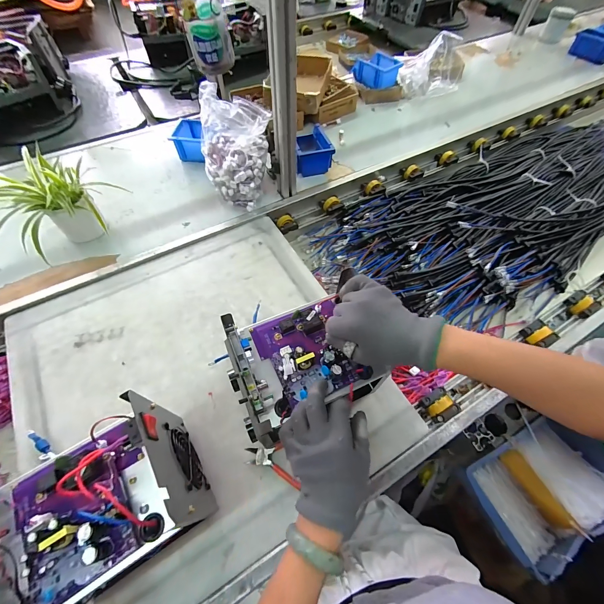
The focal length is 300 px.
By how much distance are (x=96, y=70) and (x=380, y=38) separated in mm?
1235

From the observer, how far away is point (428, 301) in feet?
2.271

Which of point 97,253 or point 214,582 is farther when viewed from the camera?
point 97,253

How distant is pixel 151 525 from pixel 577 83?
198.1 centimetres

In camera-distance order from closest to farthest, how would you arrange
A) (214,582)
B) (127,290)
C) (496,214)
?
(214,582) < (127,290) < (496,214)

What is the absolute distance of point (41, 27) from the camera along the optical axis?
38.60 inches

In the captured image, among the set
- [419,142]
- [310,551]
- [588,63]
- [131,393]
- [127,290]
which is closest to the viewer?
[310,551]

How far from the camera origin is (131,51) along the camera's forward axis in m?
1.194

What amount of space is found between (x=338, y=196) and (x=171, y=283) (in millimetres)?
514

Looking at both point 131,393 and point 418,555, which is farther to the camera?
point 418,555

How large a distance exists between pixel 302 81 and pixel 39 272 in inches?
38.96

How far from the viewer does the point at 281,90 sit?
1.871 ft

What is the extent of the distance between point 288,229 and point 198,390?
45.0cm

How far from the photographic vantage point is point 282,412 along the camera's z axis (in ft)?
1.274

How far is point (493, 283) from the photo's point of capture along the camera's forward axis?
68.4cm

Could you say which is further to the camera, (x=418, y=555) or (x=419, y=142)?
(x=419, y=142)

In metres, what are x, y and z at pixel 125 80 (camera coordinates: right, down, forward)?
(-0.649, -0.816, 1.093)

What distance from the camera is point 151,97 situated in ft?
3.420

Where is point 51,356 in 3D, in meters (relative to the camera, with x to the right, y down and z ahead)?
(-0.479, 0.105, 0.569)

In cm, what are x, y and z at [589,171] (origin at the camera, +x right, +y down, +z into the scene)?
(89.9, -40.7, 92.7)

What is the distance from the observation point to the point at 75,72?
110.4cm

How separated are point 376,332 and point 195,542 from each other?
0.402 meters

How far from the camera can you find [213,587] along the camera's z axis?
0.401m
